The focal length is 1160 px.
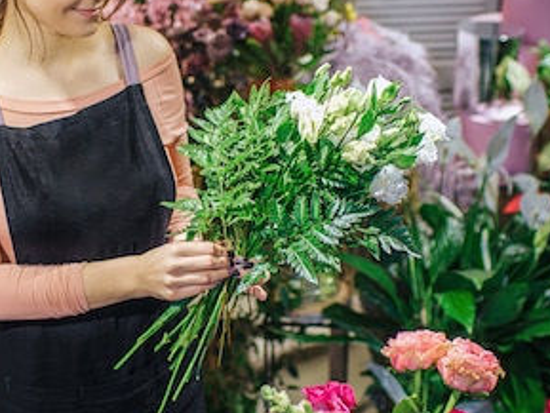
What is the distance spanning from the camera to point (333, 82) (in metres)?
1.32

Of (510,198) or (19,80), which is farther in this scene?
(510,198)

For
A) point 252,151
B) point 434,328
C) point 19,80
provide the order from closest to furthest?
point 252,151 < point 19,80 < point 434,328

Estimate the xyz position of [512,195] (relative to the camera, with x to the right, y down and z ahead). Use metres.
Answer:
(0.56, -0.03, 2.77)

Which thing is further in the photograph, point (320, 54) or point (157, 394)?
point (320, 54)

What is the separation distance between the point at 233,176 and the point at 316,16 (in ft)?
4.18

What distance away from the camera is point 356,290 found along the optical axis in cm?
245

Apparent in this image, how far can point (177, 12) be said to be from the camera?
2394 mm

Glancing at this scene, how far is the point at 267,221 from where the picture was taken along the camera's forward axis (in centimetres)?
136

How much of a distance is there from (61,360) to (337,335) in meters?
0.88

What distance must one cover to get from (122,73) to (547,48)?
5.48ft

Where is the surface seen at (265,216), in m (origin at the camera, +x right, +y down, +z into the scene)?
(-0.01, 0.01, 1.34)

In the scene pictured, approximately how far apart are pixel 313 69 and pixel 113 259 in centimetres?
105

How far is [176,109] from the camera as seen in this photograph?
1.72 m

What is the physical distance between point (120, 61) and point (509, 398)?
102 centimetres

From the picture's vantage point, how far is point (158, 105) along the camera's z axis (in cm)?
169

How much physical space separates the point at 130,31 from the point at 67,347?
476mm

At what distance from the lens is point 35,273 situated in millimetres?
1576

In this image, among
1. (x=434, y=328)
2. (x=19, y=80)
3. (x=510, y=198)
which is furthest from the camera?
(x=510, y=198)

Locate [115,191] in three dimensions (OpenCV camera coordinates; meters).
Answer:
(-0.23, -0.02, 1.63)

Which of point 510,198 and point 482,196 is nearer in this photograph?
point 482,196

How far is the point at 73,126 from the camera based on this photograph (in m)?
1.61

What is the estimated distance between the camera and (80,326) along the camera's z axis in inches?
66.3
